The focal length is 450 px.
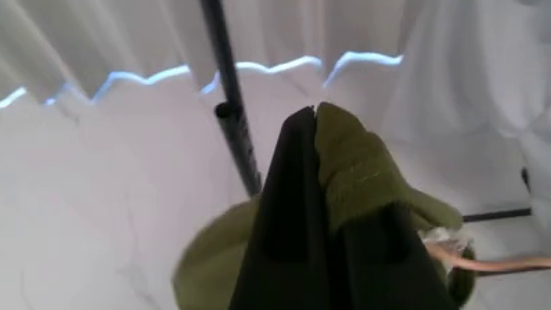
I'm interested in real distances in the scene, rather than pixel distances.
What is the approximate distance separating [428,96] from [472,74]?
122mm

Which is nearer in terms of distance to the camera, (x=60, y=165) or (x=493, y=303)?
(x=493, y=303)

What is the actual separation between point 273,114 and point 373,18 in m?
0.423

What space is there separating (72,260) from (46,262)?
0.251ft

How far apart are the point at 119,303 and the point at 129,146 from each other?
1.578 feet

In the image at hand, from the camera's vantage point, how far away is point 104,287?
1221 mm

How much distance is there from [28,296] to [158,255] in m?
0.363

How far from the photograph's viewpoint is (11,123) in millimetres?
1506

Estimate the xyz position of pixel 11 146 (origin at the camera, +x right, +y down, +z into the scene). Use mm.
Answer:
(-860, -30, 1463)

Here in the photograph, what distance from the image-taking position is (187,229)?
1273mm

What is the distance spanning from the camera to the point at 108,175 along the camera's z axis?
4.536ft

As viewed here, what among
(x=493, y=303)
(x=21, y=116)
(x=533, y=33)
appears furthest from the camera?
(x=21, y=116)

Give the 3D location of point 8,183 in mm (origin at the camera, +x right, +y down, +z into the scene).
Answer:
(-828, 88, 1399)

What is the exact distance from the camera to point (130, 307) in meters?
1.190

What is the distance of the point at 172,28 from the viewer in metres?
1.275

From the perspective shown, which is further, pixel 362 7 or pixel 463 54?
pixel 362 7

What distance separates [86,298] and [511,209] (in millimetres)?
1169

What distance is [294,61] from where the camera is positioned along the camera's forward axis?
1.504 metres

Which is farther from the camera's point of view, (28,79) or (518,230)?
(28,79)

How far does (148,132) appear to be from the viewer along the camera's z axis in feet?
4.741

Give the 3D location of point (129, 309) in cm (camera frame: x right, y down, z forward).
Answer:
(-37.9, 40.2, 118.9)

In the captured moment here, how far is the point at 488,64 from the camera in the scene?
61.0 cm

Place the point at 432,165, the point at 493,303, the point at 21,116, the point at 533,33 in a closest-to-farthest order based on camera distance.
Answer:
the point at 533,33 < the point at 493,303 < the point at 432,165 < the point at 21,116
